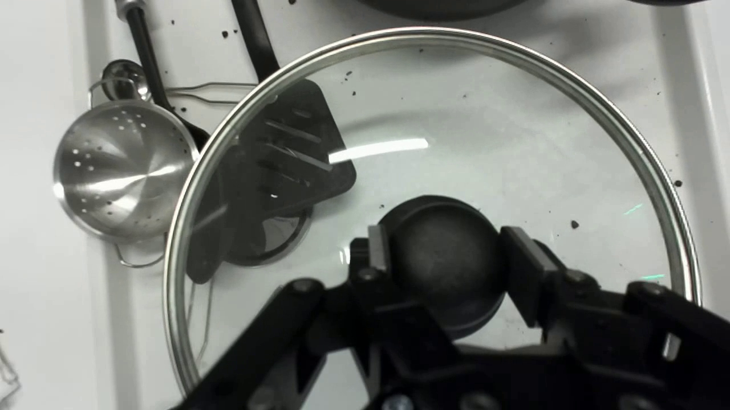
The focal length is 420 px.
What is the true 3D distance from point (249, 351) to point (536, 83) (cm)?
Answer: I'd say 30.5 centimetres.
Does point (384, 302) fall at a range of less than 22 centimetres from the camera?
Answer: Yes
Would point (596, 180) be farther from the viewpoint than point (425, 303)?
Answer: Yes
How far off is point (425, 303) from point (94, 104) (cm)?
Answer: About 32.5 centimetres apart.
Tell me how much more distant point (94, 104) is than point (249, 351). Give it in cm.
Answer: The gap is 24.5 centimetres.
